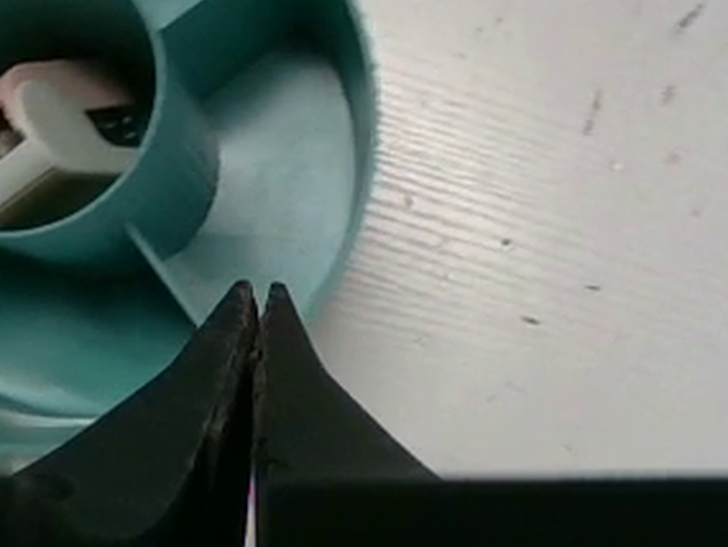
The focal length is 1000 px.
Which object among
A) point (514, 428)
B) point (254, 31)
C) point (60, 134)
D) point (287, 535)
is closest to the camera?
point (287, 535)

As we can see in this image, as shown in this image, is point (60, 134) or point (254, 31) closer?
point (60, 134)

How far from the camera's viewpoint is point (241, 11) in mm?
243

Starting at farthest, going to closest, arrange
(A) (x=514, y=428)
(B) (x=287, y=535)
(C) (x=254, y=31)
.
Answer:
(A) (x=514, y=428) → (C) (x=254, y=31) → (B) (x=287, y=535)

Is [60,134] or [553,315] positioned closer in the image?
[60,134]

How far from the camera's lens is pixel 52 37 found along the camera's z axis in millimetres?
245

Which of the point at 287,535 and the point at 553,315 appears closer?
the point at 287,535

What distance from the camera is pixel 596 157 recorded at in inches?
12.52

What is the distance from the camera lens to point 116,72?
10.62 inches

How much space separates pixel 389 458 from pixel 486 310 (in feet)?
0.74

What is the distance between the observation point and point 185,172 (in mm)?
235

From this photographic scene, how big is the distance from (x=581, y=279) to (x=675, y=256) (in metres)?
0.03

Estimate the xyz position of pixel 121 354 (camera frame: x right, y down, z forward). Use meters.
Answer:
(-0.069, 0.023, 0.284)

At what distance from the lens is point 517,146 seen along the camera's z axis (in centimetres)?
31.7

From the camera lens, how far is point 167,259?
0.27 meters

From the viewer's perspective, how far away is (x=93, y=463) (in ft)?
0.27

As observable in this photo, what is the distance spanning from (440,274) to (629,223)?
0.201ft

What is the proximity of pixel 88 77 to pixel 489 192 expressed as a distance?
12.9 centimetres

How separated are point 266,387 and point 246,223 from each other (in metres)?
0.18

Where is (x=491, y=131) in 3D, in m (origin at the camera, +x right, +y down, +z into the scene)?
(0.040, -0.045, 0.317)

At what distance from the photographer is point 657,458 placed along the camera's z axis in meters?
0.31

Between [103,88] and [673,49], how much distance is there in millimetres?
181

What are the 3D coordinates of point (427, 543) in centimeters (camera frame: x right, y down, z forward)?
(0.2, 0.9, 3.3)
